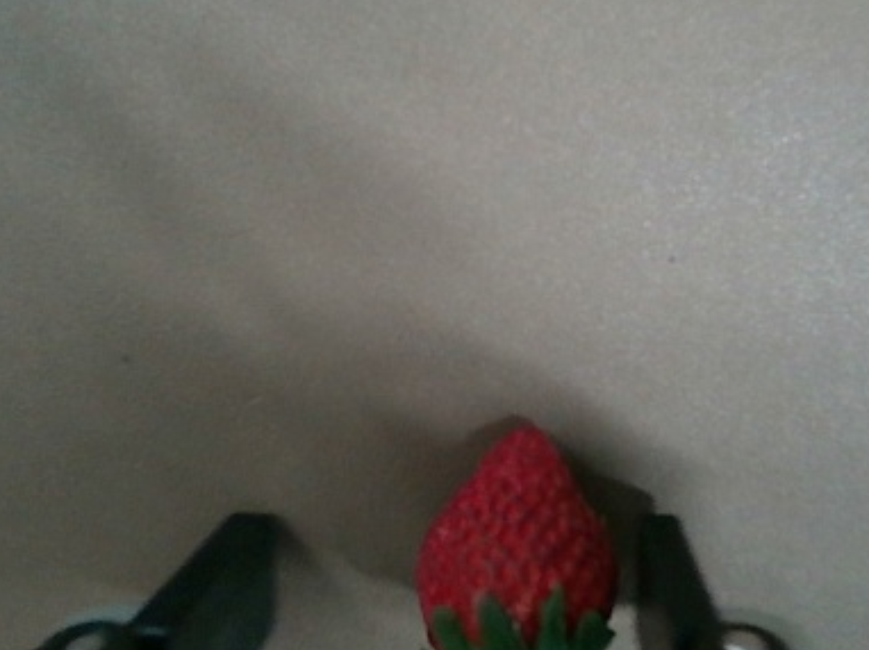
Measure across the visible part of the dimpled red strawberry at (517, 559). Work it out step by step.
Real size: about 2.9 cm
Opposite edges: (421, 549), (618, 570)
Size in pixels = sqrt((618 - 421)^2 + (570 - 549)^2) = 198 px
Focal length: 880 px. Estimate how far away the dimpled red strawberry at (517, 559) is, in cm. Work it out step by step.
Distance from the camera = focal length * real size / size in pixels = 880 * 2.9 / 198 = 12.9 cm
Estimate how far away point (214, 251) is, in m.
0.13
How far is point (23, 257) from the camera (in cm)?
13.1
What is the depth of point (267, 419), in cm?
13.8
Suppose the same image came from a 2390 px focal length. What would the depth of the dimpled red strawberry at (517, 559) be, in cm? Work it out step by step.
Distance from the camera = focal length * real size / size in pixels = 2390 * 2.9 / 198 = 35.0 cm
